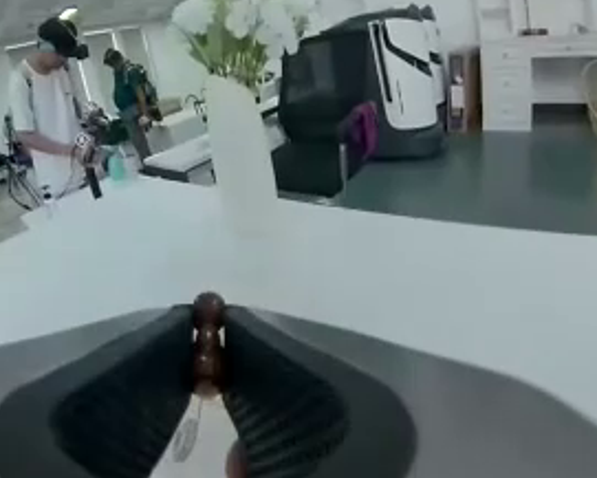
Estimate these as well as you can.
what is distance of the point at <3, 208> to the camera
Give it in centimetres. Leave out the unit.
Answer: 361.2
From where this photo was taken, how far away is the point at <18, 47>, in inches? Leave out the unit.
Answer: 165.4
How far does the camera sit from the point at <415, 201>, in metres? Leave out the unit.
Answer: 2.121
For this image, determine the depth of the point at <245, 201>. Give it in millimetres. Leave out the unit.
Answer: 395
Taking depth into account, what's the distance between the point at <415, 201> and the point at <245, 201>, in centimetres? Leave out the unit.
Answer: 190.6
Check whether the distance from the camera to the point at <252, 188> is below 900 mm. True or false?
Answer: true
